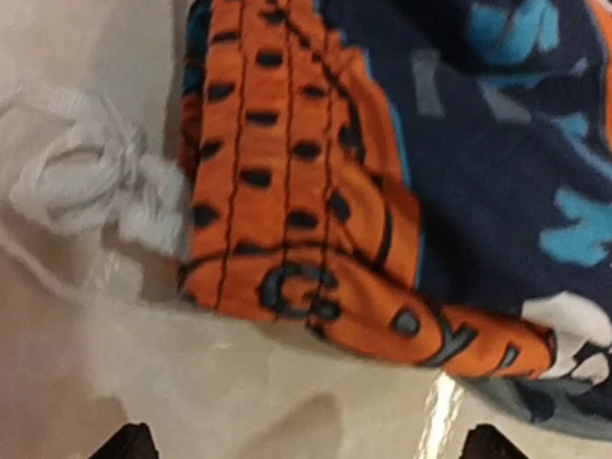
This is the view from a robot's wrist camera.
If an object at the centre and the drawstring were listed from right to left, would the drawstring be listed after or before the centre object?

after

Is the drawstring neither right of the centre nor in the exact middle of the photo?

yes

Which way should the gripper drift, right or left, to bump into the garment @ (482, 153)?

right

